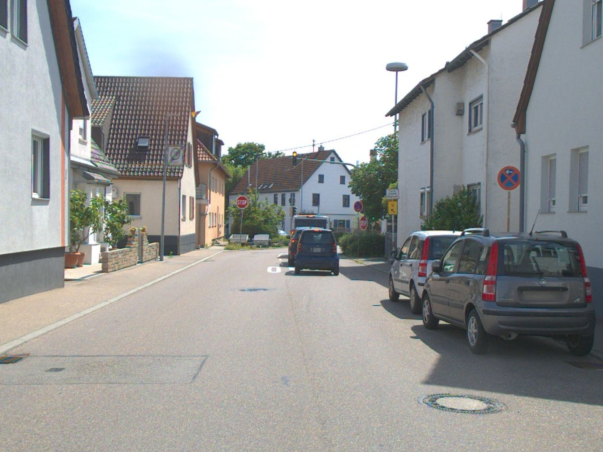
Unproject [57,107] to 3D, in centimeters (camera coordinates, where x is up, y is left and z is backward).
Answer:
(252, 547, -1572)

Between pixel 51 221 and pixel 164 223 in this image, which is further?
pixel 164 223

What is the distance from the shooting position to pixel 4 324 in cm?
1062

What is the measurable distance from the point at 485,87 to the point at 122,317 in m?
15.4

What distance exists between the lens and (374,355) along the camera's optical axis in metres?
8.71

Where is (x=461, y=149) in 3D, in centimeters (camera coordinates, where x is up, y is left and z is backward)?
(266, -585, -2590)

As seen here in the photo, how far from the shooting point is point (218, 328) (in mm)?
10934

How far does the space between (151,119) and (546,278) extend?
32843 millimetres

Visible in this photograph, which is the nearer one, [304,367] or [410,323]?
[304,367]

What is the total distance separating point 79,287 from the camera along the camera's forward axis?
672 inches

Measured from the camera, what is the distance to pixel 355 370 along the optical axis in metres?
7.79

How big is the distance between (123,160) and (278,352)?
3034 cm

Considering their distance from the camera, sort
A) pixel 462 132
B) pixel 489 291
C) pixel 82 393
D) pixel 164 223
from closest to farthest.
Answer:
1. pixel 82 393
2. pixel 489 291
3. pixel 462 132
4. pixel 164 223

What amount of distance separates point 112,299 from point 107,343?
235 inches

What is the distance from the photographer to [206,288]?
1828 centimetres

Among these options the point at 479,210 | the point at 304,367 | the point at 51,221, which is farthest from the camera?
the point at 479,210

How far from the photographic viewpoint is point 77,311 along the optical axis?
12619mm

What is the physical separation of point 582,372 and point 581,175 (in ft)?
22.0

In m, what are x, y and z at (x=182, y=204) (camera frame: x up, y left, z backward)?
(1.10, 6.46, -38.30)

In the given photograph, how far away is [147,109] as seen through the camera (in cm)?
3942

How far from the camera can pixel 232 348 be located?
901cm

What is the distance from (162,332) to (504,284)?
4927 mm

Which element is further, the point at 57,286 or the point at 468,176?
the point at 468,176
